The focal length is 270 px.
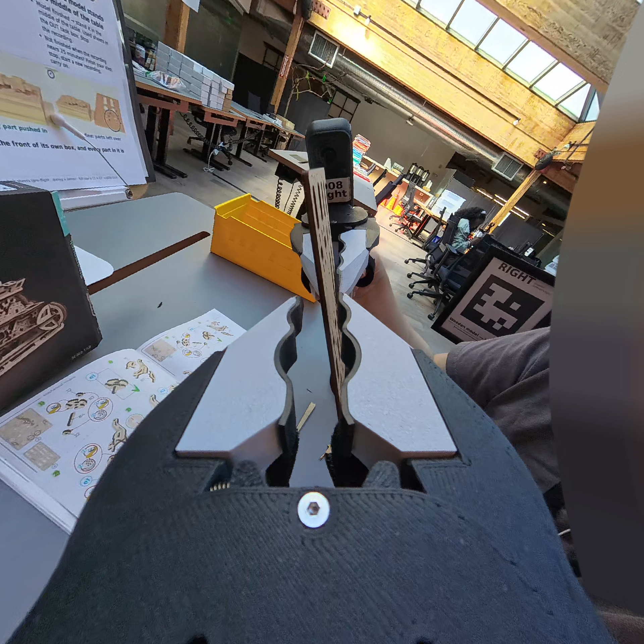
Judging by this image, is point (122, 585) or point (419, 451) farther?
point (419, 451)

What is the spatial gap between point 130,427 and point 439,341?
282.8 centimetres

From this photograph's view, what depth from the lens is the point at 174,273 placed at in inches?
19.51

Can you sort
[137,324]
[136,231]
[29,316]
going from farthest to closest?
[136,231], [137,324], [29,316]

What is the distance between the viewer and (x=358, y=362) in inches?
3.56

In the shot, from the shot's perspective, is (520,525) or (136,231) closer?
(520,525)

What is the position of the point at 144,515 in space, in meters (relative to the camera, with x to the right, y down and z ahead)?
(-0.035, 0.038, 0.053)

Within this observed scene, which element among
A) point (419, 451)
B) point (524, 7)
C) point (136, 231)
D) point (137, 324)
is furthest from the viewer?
point (524, 7)

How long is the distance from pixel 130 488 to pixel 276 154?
1.866m

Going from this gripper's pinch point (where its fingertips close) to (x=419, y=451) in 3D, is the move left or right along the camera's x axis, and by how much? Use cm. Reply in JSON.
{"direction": "right", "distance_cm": 2.4}

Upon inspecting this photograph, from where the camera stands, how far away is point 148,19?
4.420 metres

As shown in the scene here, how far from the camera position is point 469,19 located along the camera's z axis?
4.814m

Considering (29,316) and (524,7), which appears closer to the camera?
(29,316)

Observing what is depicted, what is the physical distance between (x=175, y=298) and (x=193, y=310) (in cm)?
3.8

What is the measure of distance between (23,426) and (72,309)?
0.364 ft

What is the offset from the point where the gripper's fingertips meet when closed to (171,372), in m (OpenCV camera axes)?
(-0.192, 0.078, 0.193)

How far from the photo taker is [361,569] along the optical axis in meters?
0.043

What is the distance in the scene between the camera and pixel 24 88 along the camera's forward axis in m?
0.248

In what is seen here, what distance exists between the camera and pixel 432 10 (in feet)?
16.337

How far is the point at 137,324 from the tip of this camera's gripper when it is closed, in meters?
0.345

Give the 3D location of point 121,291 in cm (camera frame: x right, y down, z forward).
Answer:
(-30.4, -4.6, 41.1)

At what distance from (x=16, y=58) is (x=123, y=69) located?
12.8 centimetres

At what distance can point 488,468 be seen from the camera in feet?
0.198

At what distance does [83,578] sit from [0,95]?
1.266 ft

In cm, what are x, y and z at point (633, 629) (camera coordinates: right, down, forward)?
(24.3, 24.0, 21.1)

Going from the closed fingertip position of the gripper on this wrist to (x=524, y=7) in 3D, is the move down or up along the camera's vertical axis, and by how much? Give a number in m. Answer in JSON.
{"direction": "up", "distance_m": 3.387}

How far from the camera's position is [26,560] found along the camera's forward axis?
19.1cm
